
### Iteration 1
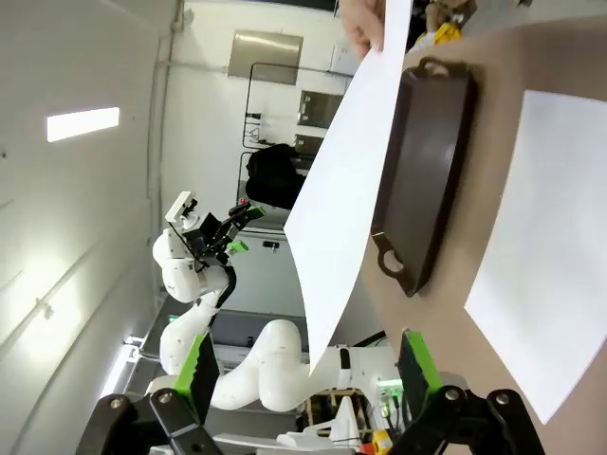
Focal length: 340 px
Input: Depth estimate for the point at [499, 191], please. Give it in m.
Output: The point at [499, 191] sits about 0.38 m away.
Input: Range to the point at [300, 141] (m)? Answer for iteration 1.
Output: Close to 4.14 m.

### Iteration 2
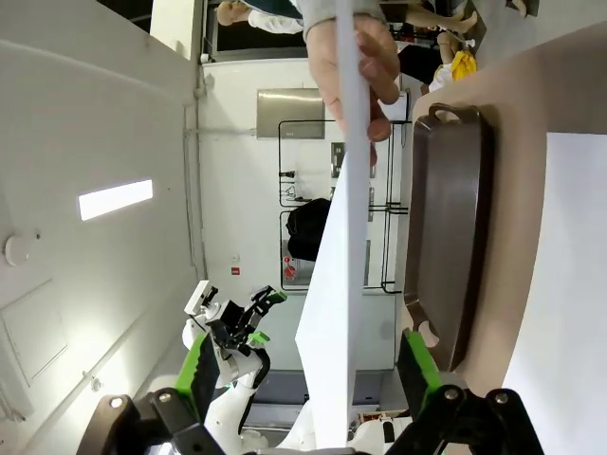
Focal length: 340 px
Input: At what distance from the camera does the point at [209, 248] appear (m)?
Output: Looks like 4.56 m.
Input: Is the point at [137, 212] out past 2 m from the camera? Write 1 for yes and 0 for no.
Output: 1
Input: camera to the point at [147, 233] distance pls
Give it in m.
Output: Close to 3.12 m.

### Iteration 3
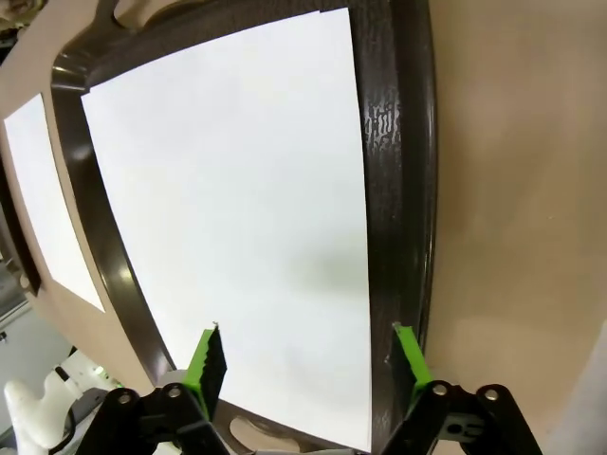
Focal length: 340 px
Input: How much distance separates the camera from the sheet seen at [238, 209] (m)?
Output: I'd say 0.20 m.
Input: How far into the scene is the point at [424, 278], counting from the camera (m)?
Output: Close to 0.16 m.
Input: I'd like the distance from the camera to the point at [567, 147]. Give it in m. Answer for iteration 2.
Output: I'd say 0.23 m.

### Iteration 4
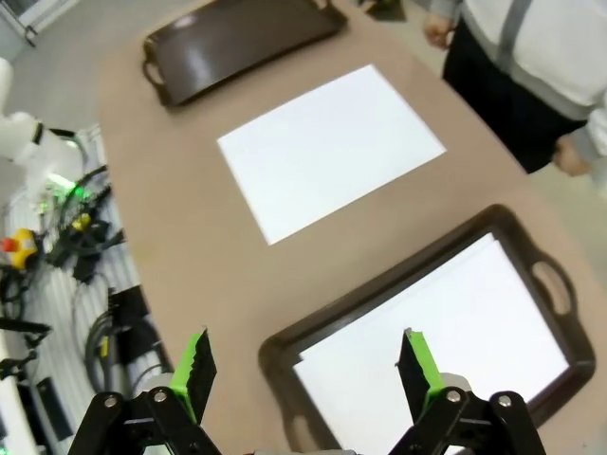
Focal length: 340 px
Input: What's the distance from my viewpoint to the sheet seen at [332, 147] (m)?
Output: Approximately 0.50 m.
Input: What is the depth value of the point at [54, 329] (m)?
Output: 0.63 m, roughly.
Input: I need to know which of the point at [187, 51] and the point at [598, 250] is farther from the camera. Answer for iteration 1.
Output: The point at [187, 51].
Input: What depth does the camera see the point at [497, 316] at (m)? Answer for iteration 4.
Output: 0.39 m, roughly.
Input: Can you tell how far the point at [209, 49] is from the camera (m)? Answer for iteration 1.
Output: Estimated at 3.62 m.
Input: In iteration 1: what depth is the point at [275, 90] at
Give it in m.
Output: Maybe 3.87 m.
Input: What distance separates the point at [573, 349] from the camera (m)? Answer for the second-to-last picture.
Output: About 0.14 m.
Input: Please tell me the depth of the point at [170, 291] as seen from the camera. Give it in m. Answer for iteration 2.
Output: Approximately 3.62 m.
